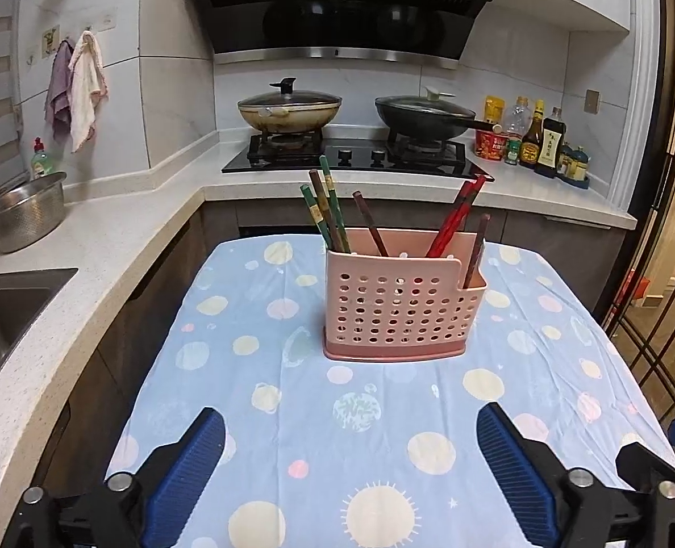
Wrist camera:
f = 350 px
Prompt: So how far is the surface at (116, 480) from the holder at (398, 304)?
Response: 33.2 cm.

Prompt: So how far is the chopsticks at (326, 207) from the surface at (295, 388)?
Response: 19.9 cm.

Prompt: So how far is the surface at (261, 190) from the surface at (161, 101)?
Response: 39.9 cm.

